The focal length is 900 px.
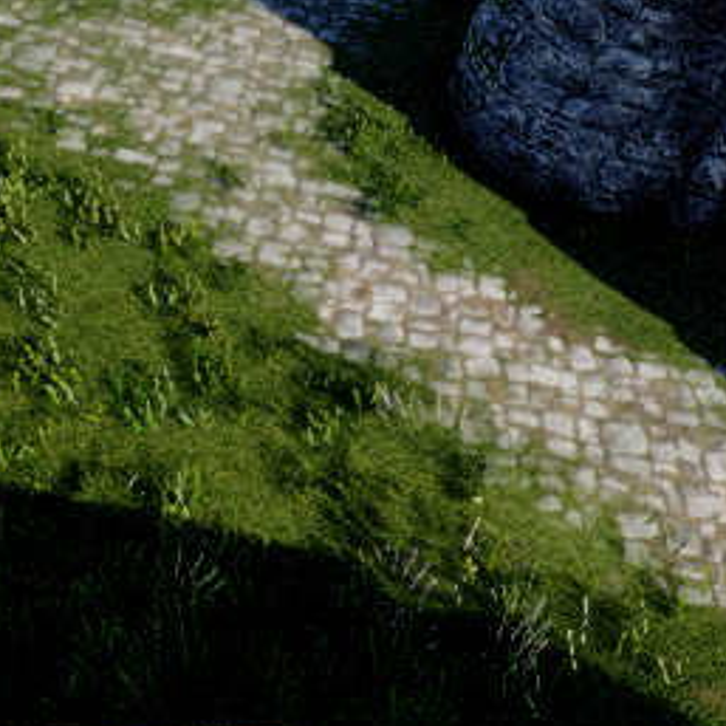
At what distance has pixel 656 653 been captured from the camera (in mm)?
8384

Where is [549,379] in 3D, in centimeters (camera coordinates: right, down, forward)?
(220, 15, 1051)

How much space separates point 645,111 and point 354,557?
7.17 m

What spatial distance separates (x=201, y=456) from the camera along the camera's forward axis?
937 cm

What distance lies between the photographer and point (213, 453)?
9414 millimetres

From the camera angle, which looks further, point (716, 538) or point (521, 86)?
point (521, 86)

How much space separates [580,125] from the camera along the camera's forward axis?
12.0 meters

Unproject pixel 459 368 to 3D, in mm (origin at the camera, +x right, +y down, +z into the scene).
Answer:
(1138, 10, 10451)

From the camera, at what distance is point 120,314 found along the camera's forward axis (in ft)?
34.1

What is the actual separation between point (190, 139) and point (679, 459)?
764cm

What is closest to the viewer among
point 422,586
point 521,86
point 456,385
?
point 422,586

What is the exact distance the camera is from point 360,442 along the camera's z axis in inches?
381

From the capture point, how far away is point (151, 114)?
42.0 feet

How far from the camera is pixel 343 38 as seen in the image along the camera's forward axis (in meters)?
14.9

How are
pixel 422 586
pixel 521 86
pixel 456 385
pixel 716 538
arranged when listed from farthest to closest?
pixel 521 86 > pixel 456 385 > pixel 716 538 > pixel 422 586

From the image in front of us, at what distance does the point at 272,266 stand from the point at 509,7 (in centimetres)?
496

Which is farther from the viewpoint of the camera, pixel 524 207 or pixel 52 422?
pixel 524 207

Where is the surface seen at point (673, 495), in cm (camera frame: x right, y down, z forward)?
(334, 136, 970)

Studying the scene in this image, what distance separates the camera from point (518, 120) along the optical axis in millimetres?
12407

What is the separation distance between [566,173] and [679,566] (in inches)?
226

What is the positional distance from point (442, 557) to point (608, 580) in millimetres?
1628

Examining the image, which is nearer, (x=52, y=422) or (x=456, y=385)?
(x=52, y=422)

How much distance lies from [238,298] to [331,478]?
103 inches
